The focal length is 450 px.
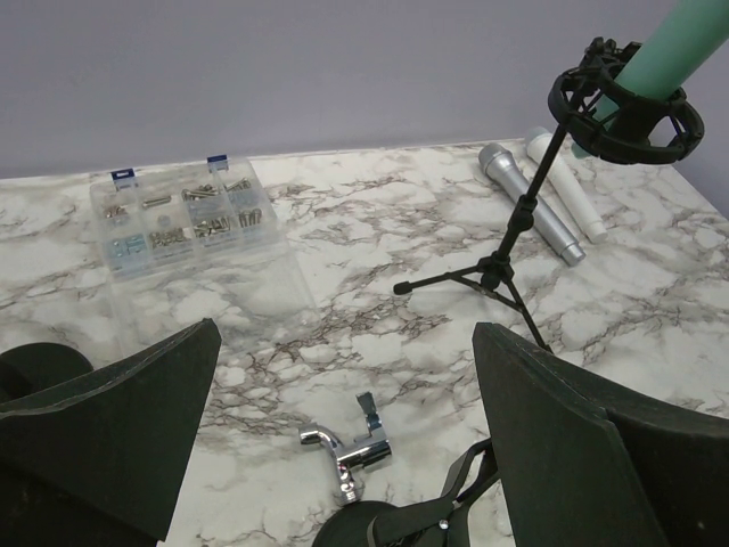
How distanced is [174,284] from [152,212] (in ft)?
0.388

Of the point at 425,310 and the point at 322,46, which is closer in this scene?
the point at 425,310

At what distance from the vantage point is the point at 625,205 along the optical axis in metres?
0.723

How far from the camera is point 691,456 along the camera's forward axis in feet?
0.165

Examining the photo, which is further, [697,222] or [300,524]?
[697,222]

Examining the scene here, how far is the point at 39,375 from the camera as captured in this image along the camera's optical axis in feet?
1.366

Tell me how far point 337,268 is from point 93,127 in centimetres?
36.8

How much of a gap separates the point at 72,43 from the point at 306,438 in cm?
50.1

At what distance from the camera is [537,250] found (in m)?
0.632

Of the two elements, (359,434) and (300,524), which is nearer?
(300,524)

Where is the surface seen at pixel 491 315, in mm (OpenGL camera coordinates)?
(153, -45, -552)

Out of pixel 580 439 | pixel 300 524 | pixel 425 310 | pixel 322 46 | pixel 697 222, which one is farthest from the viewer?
pixel 697 222

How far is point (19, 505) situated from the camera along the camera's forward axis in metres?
0.065

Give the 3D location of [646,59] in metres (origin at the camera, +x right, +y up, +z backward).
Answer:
(0.161, 0.126, -0.254)

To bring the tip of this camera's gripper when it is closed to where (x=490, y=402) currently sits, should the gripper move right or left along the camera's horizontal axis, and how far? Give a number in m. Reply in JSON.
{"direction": "right", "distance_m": 0.043}

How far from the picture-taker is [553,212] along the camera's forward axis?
0.642 metres

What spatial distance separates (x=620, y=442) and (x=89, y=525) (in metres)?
0.092

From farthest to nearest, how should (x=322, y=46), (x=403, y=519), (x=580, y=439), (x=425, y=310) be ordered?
(x=322, y=46) > (x=425, y=310) > (x=403, y=519) > (x=580, y=439)

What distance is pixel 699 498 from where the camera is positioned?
0.053 m

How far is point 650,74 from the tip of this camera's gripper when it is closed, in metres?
0.242

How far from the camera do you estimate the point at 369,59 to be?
0.610 meters

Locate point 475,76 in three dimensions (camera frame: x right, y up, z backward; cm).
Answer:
(16.6, 31.0, -68.1)

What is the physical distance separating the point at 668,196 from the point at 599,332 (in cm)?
36.2

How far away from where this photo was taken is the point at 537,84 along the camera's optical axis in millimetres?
727

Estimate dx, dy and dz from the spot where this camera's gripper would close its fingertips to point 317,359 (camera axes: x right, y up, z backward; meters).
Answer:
(-0.048, -0.068, -0.335)

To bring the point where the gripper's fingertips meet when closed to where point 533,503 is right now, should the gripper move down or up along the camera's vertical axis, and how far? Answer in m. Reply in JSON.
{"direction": "down", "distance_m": 0.031}

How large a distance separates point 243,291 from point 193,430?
0.408 meters
